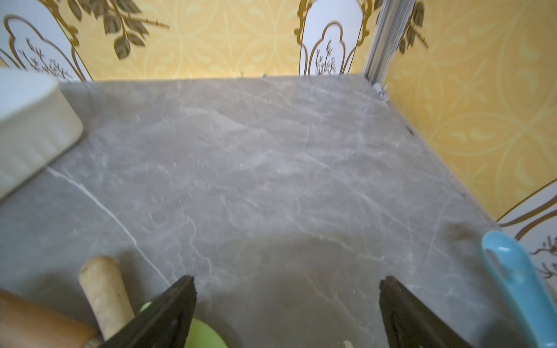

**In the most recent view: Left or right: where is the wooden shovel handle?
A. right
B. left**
B. left

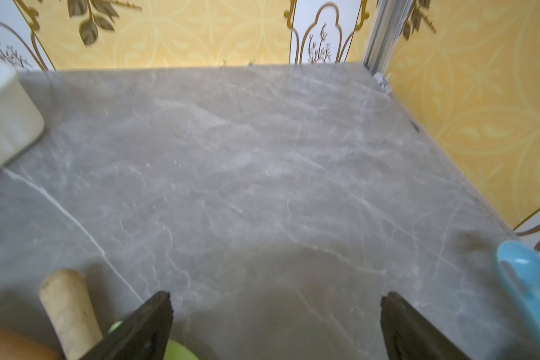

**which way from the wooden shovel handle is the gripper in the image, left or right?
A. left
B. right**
B. right

